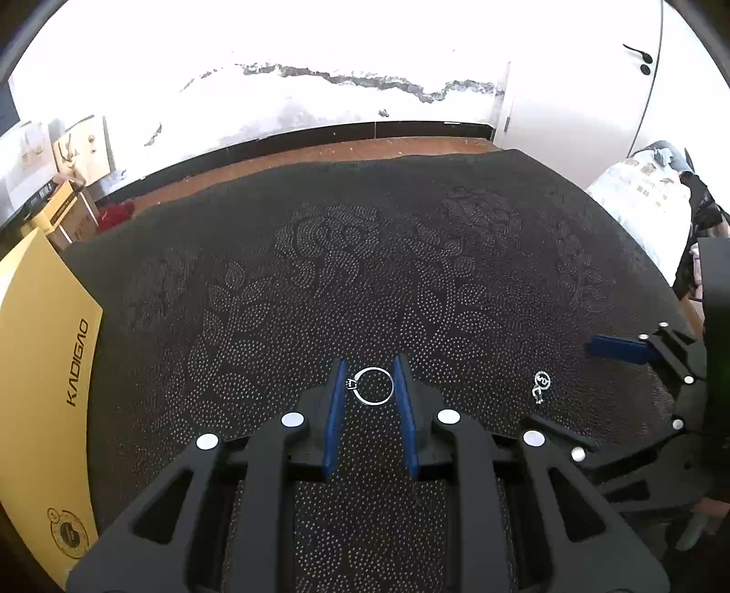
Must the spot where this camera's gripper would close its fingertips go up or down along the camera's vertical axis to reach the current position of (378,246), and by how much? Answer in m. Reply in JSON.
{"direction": "up", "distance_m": 0.074}

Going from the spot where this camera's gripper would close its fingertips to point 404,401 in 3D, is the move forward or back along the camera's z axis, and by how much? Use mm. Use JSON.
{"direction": "back", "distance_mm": 41}

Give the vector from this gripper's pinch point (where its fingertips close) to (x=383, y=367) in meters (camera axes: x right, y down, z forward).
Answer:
(0.011, 0.008, 0.032)

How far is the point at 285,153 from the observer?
49.95 inches

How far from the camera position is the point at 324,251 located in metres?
0.218

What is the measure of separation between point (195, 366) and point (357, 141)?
1487mm

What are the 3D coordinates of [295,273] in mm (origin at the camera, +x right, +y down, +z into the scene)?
(-52, -16, 204)

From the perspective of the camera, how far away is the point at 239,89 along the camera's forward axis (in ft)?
3.093

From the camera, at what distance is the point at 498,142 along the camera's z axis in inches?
57.31

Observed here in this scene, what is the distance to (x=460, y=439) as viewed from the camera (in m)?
0.068

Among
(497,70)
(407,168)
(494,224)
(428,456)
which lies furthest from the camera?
(497,70)

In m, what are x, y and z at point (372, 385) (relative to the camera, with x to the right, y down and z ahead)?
(0.004, 0.052, 0.156)

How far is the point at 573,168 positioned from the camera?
1.031 meters

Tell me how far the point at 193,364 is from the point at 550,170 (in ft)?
1.756

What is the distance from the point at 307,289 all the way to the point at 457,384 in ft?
0.389

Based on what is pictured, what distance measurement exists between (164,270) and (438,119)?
5.435ft

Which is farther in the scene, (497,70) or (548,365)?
(497,70)

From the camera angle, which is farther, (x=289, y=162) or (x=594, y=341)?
(x=289, y=162)

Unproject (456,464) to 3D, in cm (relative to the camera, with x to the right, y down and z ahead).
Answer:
(2.3, 4.4, 6.0)

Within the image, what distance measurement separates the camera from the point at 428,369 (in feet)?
0.531

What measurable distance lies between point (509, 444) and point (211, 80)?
1.491 metres

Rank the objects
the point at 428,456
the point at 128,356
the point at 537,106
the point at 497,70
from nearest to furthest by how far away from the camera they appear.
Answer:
the point at 428,456 < the point at 128,356 < the point at 537,106 < the point at 497,70

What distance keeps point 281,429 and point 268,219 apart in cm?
21.5

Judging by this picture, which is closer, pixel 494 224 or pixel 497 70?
pixel 494 224

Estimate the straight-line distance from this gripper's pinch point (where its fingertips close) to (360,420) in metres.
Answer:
0.036

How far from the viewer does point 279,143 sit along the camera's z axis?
1.234 m

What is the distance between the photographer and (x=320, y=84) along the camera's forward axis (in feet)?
3.479
